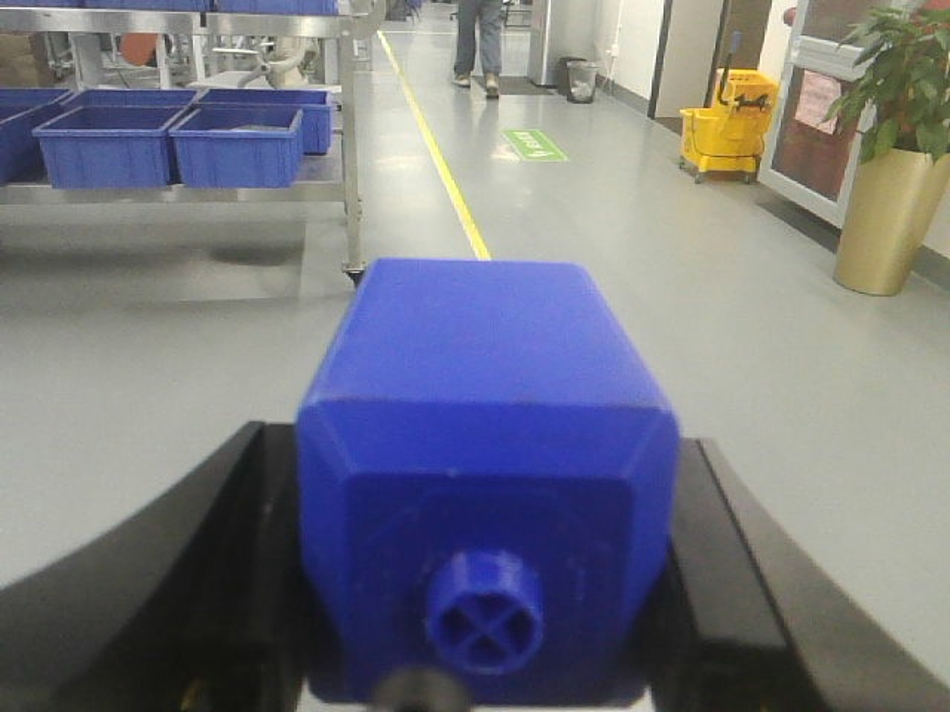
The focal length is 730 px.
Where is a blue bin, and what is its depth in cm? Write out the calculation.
Pixel: (226, 147)
Edges: (175, 147), (302, 147)
Span in pixels = 302 - 175 = 127 px
Actual span ≈ 36.9 cm
Distance = focal length · actual span / span in pixels = 730 · 36.9 / 127 = 212.1 cm
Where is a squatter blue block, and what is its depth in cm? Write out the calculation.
Pixel: (490, 438)
Edges: (300, 477), (673, 487)
Span in pixels = √((673 - 300)² + (487 - 477)²) = 373 px
Actual span ≈ 4.2 cm
Distance = focal length · actual span / span in pixels = 730 · 4.2 / 373 = 8.2 cm
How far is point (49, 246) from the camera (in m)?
2.683
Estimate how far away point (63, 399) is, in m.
1.847
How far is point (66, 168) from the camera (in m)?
2.182
